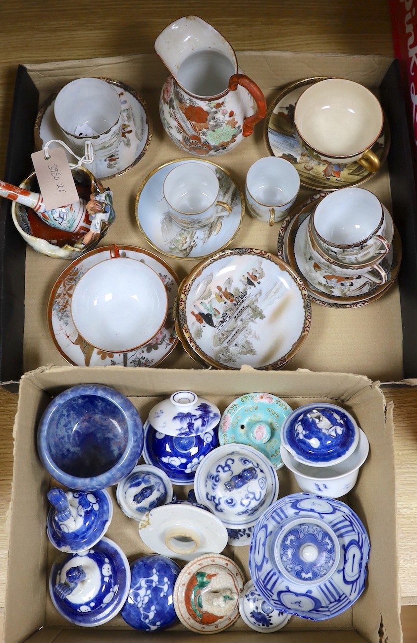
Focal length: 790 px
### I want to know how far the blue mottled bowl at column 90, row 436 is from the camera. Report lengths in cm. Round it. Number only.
77

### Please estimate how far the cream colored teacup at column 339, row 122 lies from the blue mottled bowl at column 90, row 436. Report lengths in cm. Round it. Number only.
42

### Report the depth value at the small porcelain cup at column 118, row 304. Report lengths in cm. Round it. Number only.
81

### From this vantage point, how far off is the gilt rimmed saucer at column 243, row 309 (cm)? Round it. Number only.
82

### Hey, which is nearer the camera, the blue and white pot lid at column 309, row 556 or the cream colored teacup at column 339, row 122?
blue and white pot lid

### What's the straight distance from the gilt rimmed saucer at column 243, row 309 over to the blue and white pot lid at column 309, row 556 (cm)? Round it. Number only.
25

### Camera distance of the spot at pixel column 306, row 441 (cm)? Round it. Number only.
73

